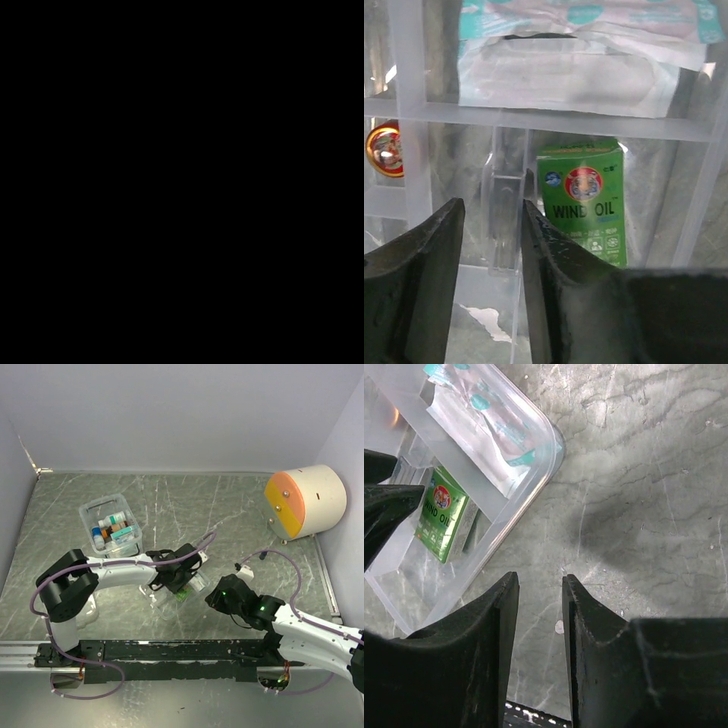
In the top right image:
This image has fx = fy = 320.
From the wrist camera, does the flat white pouch at 567,71 show up left or right of the gripper?
=> For the flat white pouch at 567,71, it's right.
How far does the hand have to reach forward to get level with the flat white pouch at 567,71?
=> 0.033 meters forward.
What is the depth gap between the gripper fingertips and the small round tin at 384,149, along the approach direction only?
=> That'd be 0.022 meters.
Determine how far the end effector tips are from the green oil carton at 582,203.
=> Looks like 0.035 meters.
Is the small round tin at 384,149 left or right of the gripper, and by how much?
=> 0.058 meters to the left, approximately.
